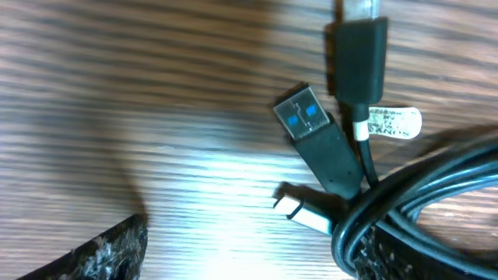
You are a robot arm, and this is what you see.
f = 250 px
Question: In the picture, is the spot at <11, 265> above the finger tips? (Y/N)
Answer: N

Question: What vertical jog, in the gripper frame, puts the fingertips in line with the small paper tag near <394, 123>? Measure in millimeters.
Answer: up 41 millimeters

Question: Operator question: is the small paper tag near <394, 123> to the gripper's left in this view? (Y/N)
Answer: N

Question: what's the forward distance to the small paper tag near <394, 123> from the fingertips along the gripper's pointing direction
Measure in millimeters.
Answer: 6 millimeters

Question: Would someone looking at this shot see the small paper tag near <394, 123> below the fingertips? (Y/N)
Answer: N

